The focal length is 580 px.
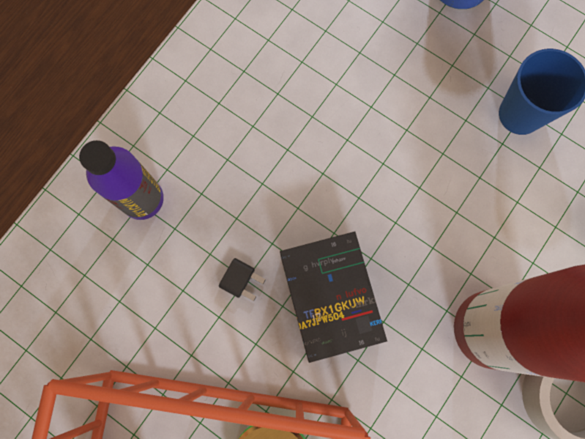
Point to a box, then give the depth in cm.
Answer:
(332, 297), 61.1 cm

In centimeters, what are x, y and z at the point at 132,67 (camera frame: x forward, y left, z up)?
(169.1, 46.2, 43.9)

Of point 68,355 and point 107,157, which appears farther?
point 68,355

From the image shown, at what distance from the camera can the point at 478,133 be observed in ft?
2.332

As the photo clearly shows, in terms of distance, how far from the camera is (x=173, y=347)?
66.1 centimetres

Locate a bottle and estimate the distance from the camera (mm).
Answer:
(121,179), 568 mm

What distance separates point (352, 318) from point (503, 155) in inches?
11.06

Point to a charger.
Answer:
(239, 279)

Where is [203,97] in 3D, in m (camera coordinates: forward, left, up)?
(0.723, 0.111, 0.150)

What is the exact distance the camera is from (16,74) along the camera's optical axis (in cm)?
169.0

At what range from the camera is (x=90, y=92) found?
1.676m

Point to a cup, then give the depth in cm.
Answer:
[545, 89], 68.8 cm

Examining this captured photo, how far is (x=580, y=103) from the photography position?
61.8cm

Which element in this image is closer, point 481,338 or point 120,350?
point 481,338

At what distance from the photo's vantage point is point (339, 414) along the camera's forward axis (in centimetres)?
63.2

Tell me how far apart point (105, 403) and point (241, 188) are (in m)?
0.284

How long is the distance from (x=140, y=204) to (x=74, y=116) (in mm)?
1158

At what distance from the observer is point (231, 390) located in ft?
2.102

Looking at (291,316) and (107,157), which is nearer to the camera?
(107,157)

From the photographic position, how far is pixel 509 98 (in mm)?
659

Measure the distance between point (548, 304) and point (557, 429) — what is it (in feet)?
0.783
